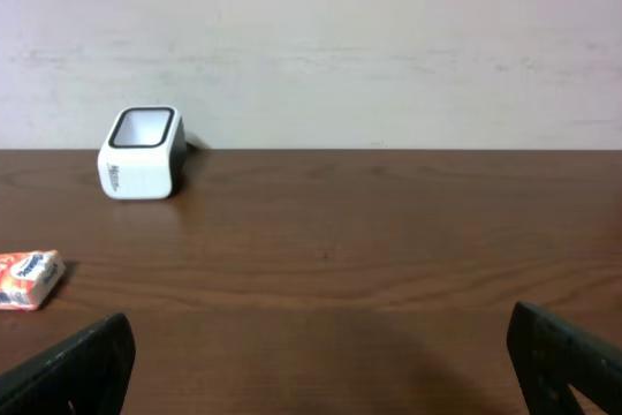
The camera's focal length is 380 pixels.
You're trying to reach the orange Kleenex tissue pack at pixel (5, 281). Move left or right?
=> left
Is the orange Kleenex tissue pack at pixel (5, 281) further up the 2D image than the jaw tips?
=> yes
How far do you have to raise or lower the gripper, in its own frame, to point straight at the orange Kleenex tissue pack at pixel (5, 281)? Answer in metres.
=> 0.114 down
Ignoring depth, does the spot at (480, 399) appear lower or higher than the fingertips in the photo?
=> lower
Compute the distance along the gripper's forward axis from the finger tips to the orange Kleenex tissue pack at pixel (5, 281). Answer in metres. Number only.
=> 0.179
